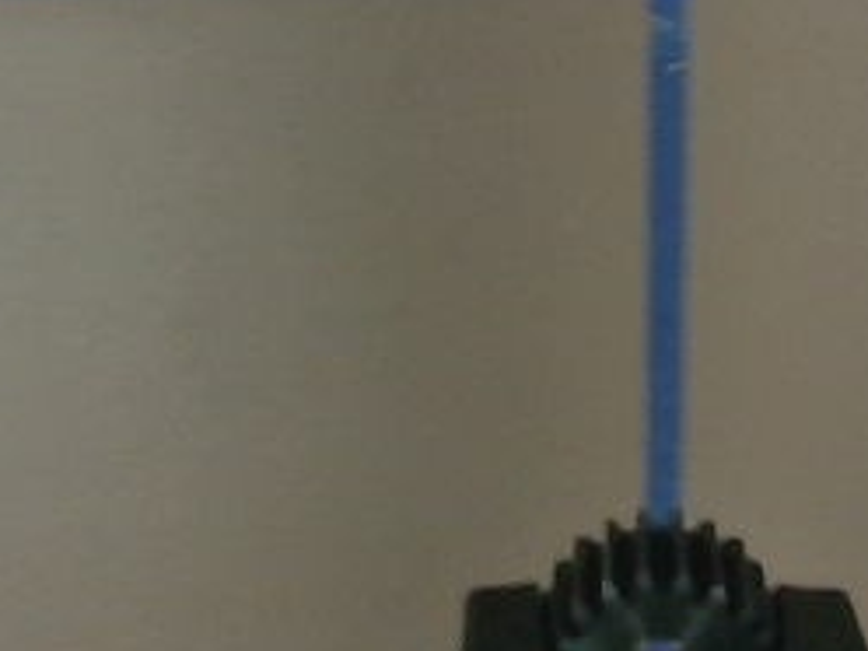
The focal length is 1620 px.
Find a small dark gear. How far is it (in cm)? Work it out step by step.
Pixel: (663, 621)
Edge pixels: (554, 645), (775, 645)
Size in the image = 775 - 554 = 221 px
Real size ≈ 2.0 cm
Distance = focal length * real size / size in the image = 1620 * 2.0 / 221 = 14.7 cm
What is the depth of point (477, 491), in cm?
42.6
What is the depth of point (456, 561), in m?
0.433
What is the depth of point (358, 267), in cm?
40.2
